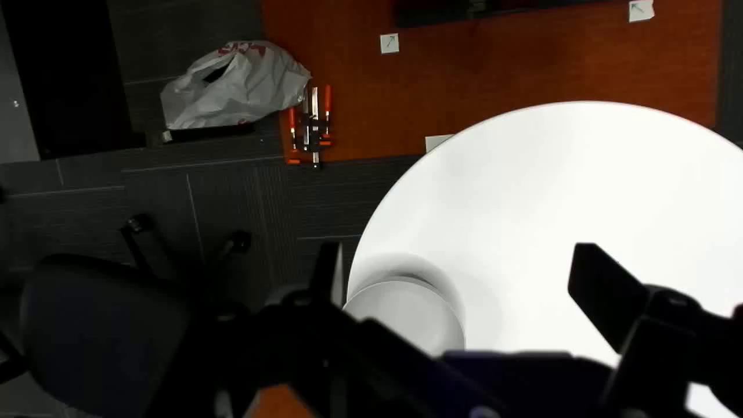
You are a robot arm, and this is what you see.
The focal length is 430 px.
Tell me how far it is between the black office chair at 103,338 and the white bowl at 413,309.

88.9 centimetres

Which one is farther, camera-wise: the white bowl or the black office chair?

The black office chair

